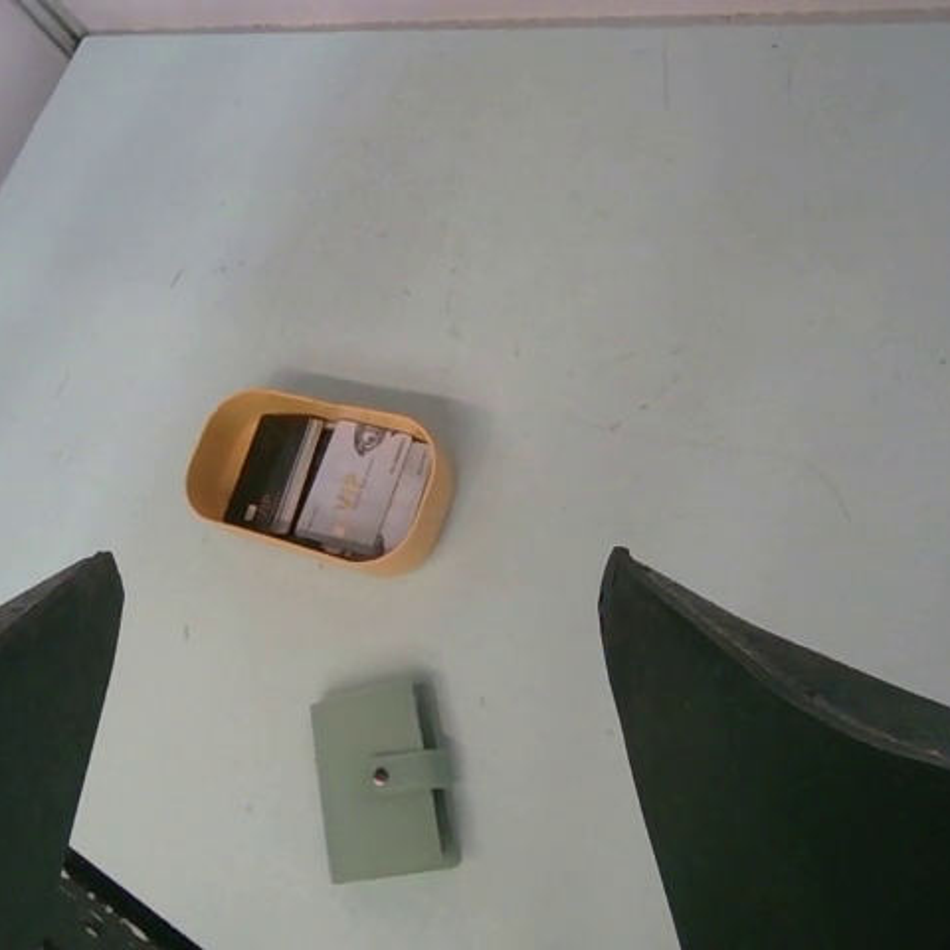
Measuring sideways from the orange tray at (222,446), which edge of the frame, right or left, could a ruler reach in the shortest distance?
left

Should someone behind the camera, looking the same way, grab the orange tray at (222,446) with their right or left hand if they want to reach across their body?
right

